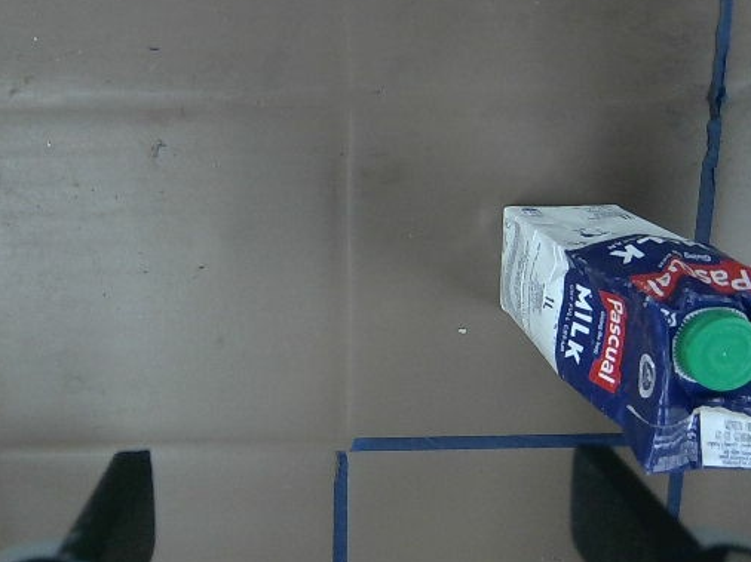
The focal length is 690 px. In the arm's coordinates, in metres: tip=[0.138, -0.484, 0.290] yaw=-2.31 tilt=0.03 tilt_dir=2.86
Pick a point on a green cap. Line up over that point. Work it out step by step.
Green cap: at (722, 352)
Going straight down, the gripper lands at: (323, 248)
Gap right in the image ≈ 0.147 m
Gap up in the image ≈ -0.012 m
Image right, in the arm's axes = (cos(yaw), sin(yaw)) = (cos(-2.31), sin(-2.31)) = (-0.674, -0.739)
Image up, in the arm's axes = (-sin(yaw), cos(yaw)) = (0.739, -0.674)
Move = gap right · image right + gap up · image up = 0.147 · (-0.674, -0.739) + (-0.012) · (0.739, -0.674) = (-0.108, -0.101) m
New position = tip + move = (0.138, -0.484) + (-0.108, -0.101) = (0.030, -0.585) m
Distance to move = √((-0.108)² + (-0.101)²) = 0.148 m
Already lined up (within 0.02 m)? 0.148 ≥ 0.02, so no
